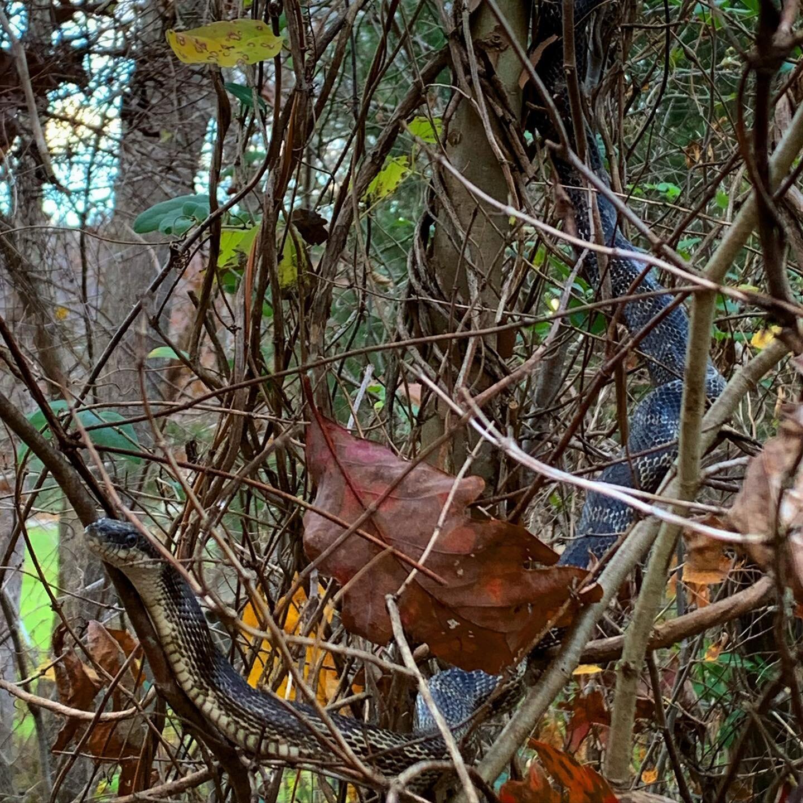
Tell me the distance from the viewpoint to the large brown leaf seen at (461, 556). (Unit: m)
0.838
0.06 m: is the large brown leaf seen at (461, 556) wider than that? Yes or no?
yes
